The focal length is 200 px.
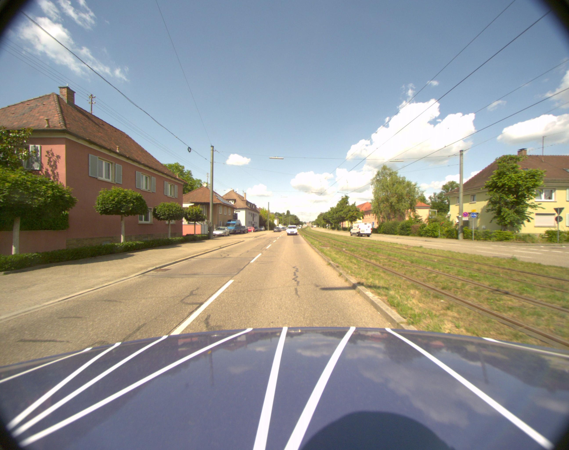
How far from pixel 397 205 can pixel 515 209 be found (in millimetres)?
20832

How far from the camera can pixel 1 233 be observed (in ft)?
28.6

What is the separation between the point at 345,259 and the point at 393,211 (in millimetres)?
47819

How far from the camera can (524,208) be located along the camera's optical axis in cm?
1974

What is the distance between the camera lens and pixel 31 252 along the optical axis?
9734 mm

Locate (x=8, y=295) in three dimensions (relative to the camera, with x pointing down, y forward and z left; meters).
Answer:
(1.74, 5.09, 7.05)

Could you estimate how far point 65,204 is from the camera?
26.5 feet

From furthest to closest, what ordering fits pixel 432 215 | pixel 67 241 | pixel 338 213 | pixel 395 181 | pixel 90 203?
pixel 338 213, pixel 395 181, pixel 432 215, pixel 90 203, pixel 67 241

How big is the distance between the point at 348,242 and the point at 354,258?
29.8 feet

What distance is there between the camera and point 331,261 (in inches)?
325

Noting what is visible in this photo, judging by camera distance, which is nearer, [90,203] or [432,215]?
[90,203]

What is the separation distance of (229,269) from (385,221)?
4224cm

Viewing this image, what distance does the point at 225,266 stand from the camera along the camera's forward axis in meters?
8.80

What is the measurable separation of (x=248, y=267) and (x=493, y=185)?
28.2 meters

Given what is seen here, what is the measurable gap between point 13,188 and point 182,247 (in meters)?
9.24

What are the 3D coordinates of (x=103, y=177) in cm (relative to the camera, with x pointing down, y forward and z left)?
(-337, 1371, 1246)

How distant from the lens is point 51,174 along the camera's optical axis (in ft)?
36.7

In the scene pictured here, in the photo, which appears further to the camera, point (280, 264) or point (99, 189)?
point (99, 189)

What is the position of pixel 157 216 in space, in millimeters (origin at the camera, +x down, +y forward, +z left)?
(-862, 16018, 10281)

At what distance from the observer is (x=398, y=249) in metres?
12.9

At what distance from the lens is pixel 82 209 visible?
1219 centimetres

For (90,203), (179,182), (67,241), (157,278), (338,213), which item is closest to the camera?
(157,278)

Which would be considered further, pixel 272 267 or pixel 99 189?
pixel 99 189
